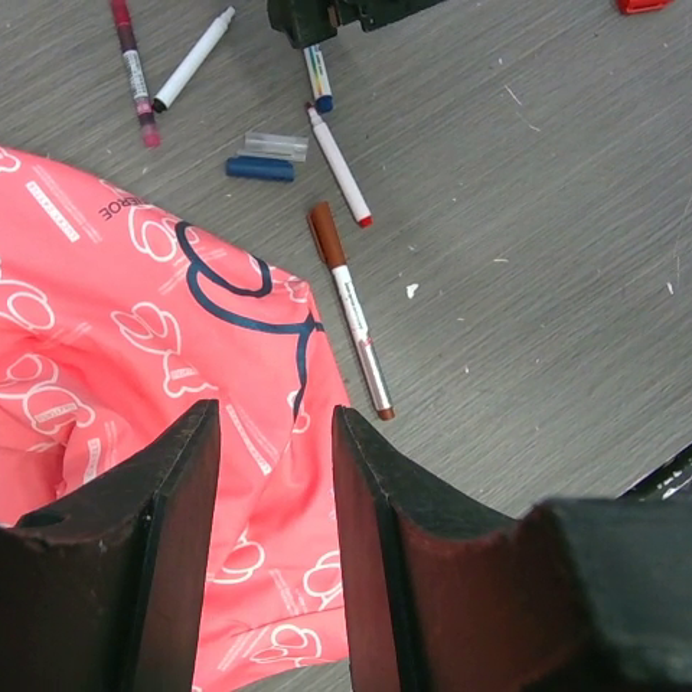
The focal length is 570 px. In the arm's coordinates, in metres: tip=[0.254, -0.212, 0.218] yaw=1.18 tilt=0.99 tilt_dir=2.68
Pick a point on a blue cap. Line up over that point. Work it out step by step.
Blue cap: pixel (258, 167)
Where the gripper would land: (243, 408)
Offset right in the picture: about 0.007 m
Offset up in the picture: about 0.148 m
Picture right, in the arm's axes = (cos(yaw), sin(yaw)) = (cos(1.18), sin(1.18)) = (0.381, 0.925)
Picture up, in the arm's axes = (-sin(yaw), cos(yaw)) = (-0.925, 0.381)
Move = offset right * picture right + offset up * picture up = 0.007 * (0.381, 0.925) + 0.148 * (-0.925, 0.381) = (-0.134, 0.063) m
Goal = tip + move = (0.254, -0.212) + (-0.134, 0.063) = (0.120, -0.149) m
Length of the move = sqrt((-0.134)^2 + 0.063^2) = 0.148 m
Lined up before moving (within 0.02 m)? 0.148 >= 0.02, so no
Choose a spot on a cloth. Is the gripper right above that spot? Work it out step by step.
Cloth: pixel (36, 317)
Where the gripper would land: (243, 408)
Offset right in the picture: about -0.105 m
Offset up in the picture: about 0.044 m
Picture right, in the arm's axes = (cos(yaw), sin(yaw)) = (cos(1.18), sin(1.18)) = (0.381, 0.925)
Picture up, in the arm's axes = (-sin(yaw), cos(yaw)) = (-0.925, 0.381)
Move = offset right * picture right + offset up * picture up = -0.105 * (0.381, 0.925) + 0.044 * (-0.925, 0.381) = (-0.081, -0.080) m
Goal = tip + move = (0.254, -0.212) + (-0.081, -0.080) = (0.173, -0.292) m
Length of the move = sqrt((-0.081)^2 + (-0.080)^2) = 0.114 m
Lined up (within 0.02 m)? 0.114 >= 0.02, so no
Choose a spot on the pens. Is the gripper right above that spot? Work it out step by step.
Pens: pixel (336, 162)
Where the gripper would land: (243, 408)
Offset right in the picture: about 0.057 m
Offset up in the picture: about 0.155 m
Picture right, in the arm's axes = (cos(yaw), sin(yaw)) = (cos(1.18), sin(1.18)) = (0.381, 0.925)
Picture up, in the arm's axes = (-sin(yaw), cos(yaw)) = (-0.925, 0.381)
Move = offset right * picture right + offset up * picture up = 0.057 * (0.381, 0.925) + 0.155 * (-0.925, 0.381) = (-0.122, 0.112) m
Goal = tip + move = (0.254, -0.212) + (-0.122, 0.112) = (0.132, -0.100) m
Length of the move = sqrt((-0.122)^2 + 0.112^2) = 0.166 m
Lined up (within 0.02 m)? 0.166 >= 0.02, so no
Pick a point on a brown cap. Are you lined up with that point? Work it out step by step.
Brown cap: pixel (323, 231)
Where the gripper would land: (243, 408)
Offset right in the picture: about 0.049 m
Offset up in the picture: about 0.110 m
Picture right, in the arm's axes = (cos(yaw), sin(yaw)) = (cos(1.18), sin(1.18)) = (0.381, 0.925)
Picture up, in the arm's axes = (-sin(yaw), cos(yaw)) = (-0.925, 0.381)
Move = offset right * picture right + offset up * picture up = 0.049 * (0.381, 0.925) + 0.110 * (-0.925, 0.381) = (-0.083, 0.087) m
Goal = tip + move = (0.254, -0.212) + (-0.083, 0.087) = (0.171, -0.125) m
Length of the move = sqrt((-0.083)^2 + 0.087^2) = 0.120 m
Lined up (within 0.02 m)? 0.120 >= 0.02, so no
